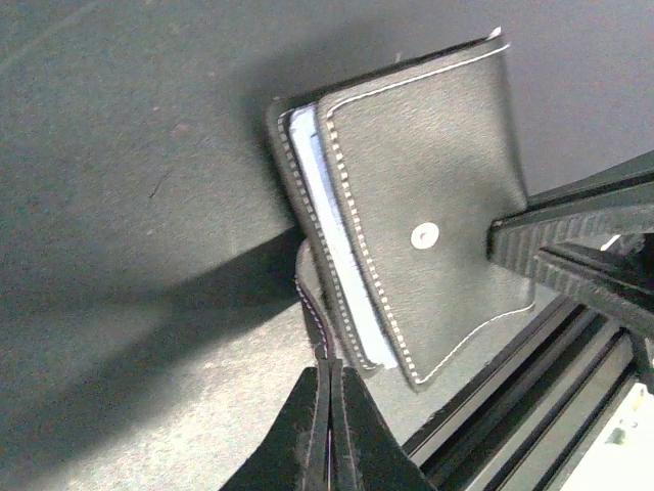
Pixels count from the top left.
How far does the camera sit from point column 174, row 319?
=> 11.8 cm
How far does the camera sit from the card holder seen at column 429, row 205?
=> 12.8 cm
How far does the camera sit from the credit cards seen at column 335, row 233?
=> 12.3 cm
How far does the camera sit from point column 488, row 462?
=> 19.2 cm
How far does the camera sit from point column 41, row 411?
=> 10.2 cm
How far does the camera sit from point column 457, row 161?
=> 12.7 cm
